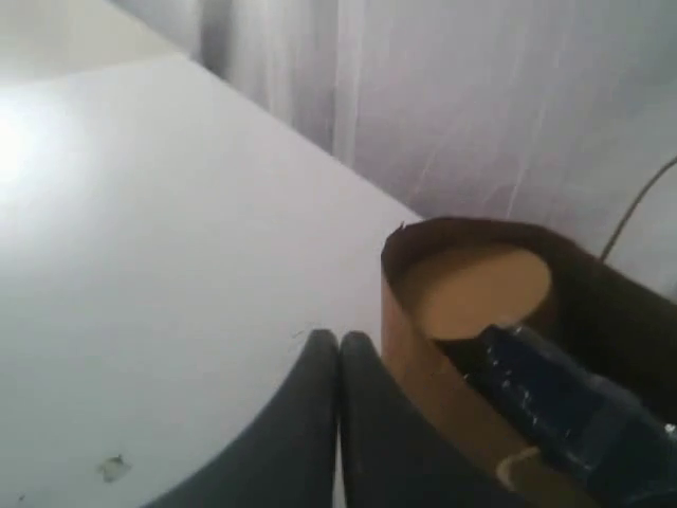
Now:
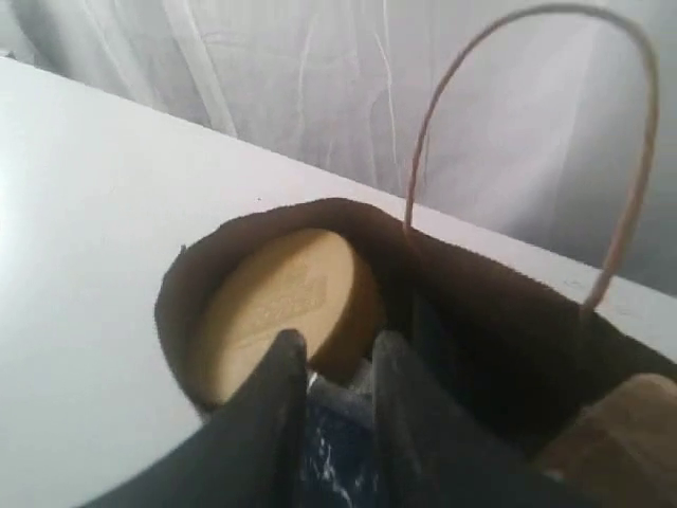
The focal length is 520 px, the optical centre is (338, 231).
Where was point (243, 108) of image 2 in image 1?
[368, 162]
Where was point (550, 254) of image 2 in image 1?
hidden
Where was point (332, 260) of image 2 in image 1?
[527, 268]
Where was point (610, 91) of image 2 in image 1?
out of view
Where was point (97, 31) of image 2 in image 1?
[266, 62]
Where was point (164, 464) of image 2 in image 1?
on the gripper
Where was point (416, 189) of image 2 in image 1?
hidden
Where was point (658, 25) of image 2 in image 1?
out of view
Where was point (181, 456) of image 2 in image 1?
on the gripper
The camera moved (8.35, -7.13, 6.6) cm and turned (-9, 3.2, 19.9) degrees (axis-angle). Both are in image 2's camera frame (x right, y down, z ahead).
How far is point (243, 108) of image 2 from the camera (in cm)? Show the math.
Match in image 1: (368, 162)
Lens distortion: small
Corrected for the turn = (368, 162) rotated by (9, -3.2, -19.9) degrees = (299, 77)
Disparity in x = 299 − 243 = 56 px
Pixels from centre = 299 − 338 = -39 px
Depth = (focal length × move right − pixels from centre × move ahead) / disparity = (520 × 8.35 − (-39) × 6.6) / 56 = (4342 − (-257.4)) / 56 = 4599.4 / 56 = 82.1 cm
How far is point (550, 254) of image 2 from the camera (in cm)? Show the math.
Match in image 1: hidden, so can't triangulate
Depth by eye ≈ 52.2 cm
